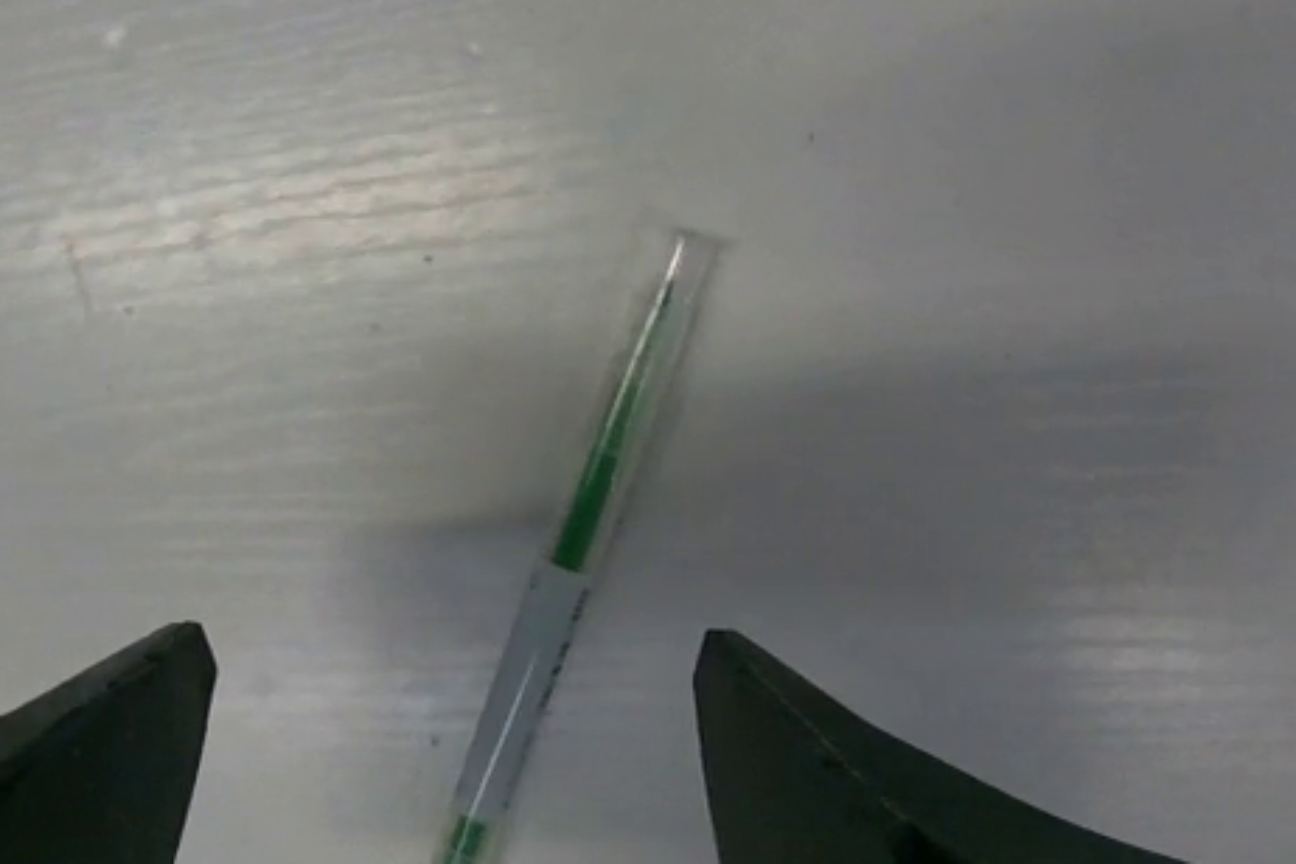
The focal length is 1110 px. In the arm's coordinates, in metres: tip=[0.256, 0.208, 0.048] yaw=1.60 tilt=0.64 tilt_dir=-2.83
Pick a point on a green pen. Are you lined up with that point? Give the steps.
Green pen: at (551, 612)
Where the gripper would land if it went straight down: (500, 579)
Gap right in the image ≈ 0.009 m
Gap up in the image ≈ -0.004 m
Image right, in the arm's axes = (cos(yaw), sin(yaw)) = (cos(1.60), sin(1.60)) = (-0.029, 1.000)
Image up, in the arm's axes = (-sin(yaw), cos(yaw)) = (-1.000, -0.029)
Move = gap right · image right + gap up · image up = 0.009 · (-0.029, 1.000) + (-0.004) · (-1.000, -0.029) = (0.004, 0.009) m
New position = tip + move = (0.256, 0.208) + (0.004, 0.009) = (0.260, 0.217) m
Distance to move = √(0.004² + 0.009²) = 0.010 m
Lined up (within 0.02 m)? 0.010 < 0.02, so yes
